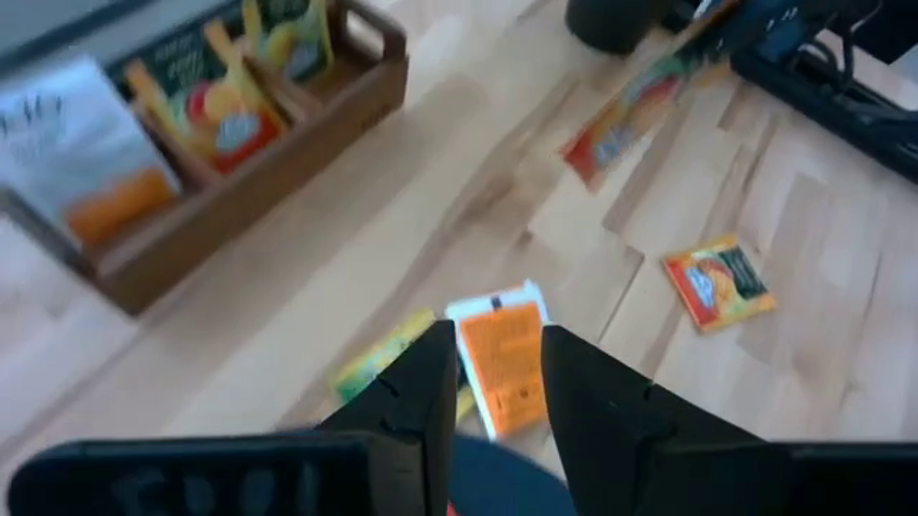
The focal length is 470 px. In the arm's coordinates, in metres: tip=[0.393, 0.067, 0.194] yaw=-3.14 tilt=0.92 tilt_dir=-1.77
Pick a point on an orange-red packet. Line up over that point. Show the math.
Orange-red packet: at (722, 288)
Where the gripper would land: (401, 458)
Error right in the image ≈ 0.235 m
Error up in the image ≈ 0.127 m
Image right, in the arm's axes = (cos(yaw), sin(yaw)) = (cos(-3.14), sin(-3.14)) = (-1.000, -0.002)
Image up, in the arm's axes = (-sin(yaw), cos(yaw)) = (0.002, -1.000)
Move = error right × image right + error up × image up = 0.235 × (-1.000, -0.002) + 0.127 × (0.002, -1.000) = (-0.235, -0.127) m
Target = tip + move = (0.393, 0.067) + (-0.235, -0.127) = (0.158, -0.060) m
Length of the move = √((-0.235)² + (-0.127)²) = 0.267 m
Lined up already (within 0.02 m)? 0.267 ≥ 0.02, so no
